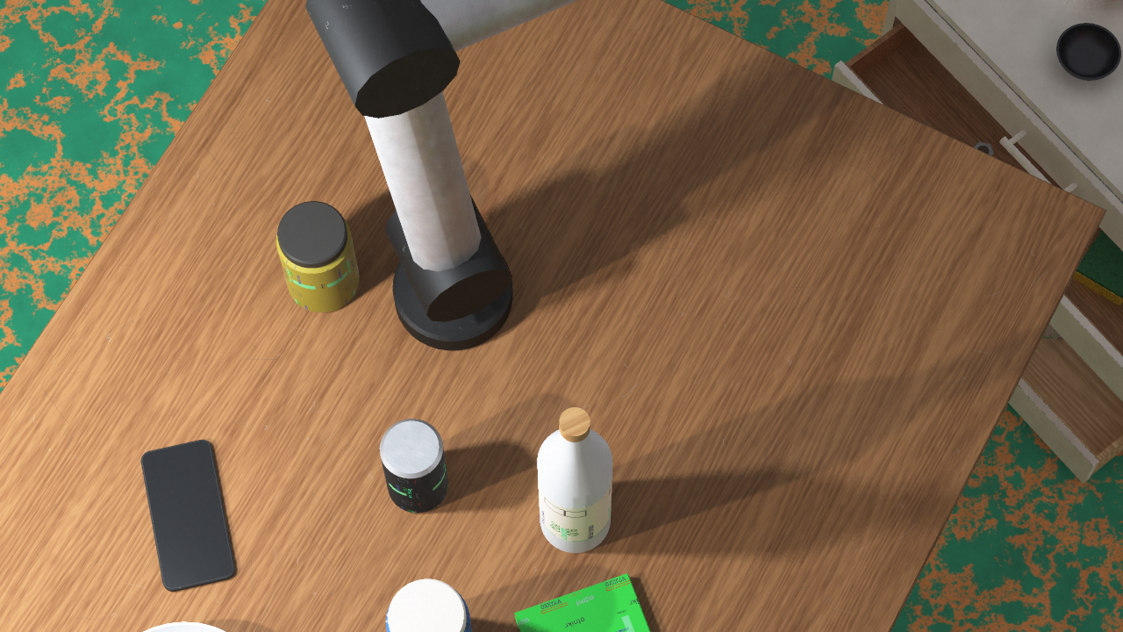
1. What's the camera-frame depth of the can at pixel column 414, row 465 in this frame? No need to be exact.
about 8 ft
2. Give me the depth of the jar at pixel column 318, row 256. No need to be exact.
about 9 ft
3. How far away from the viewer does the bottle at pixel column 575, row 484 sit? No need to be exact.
about 8 ft
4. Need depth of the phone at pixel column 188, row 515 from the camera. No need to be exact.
about 9 ft
